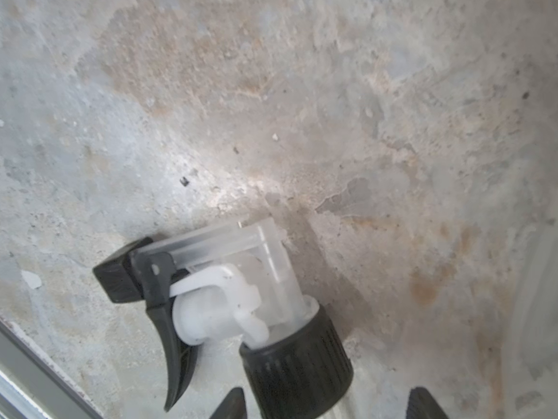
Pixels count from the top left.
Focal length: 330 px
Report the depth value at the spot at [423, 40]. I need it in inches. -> 3.6 in
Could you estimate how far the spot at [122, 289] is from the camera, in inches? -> 4.8 in
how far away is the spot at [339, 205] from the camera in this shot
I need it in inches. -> 4.2 in
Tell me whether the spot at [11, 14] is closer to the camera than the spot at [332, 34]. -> no
